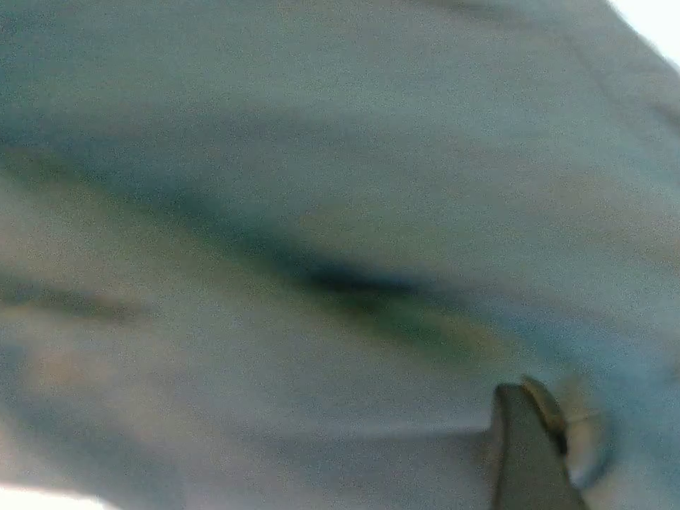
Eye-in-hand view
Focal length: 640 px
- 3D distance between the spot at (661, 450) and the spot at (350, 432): 11.1 centimetres
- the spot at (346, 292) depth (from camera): 22.3 centimetres
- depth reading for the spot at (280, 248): 22.2 centimetres
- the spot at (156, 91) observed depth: 21.6 centimetres
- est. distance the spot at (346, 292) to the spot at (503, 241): 5.7 centimetres
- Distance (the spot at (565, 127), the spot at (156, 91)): 13.4 centimetres
